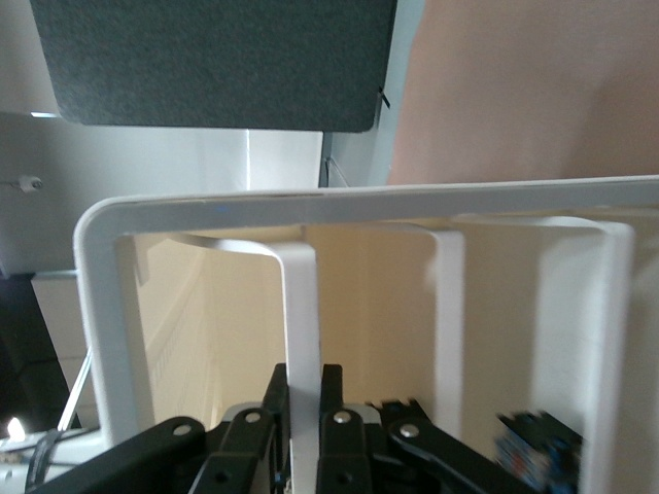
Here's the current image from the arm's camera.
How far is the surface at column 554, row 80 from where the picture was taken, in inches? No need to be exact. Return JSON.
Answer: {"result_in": 12}
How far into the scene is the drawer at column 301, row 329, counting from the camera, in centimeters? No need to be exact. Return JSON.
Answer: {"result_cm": 13}
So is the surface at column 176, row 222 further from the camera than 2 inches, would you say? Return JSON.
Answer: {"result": true}
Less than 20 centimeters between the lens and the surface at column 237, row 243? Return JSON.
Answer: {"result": true}
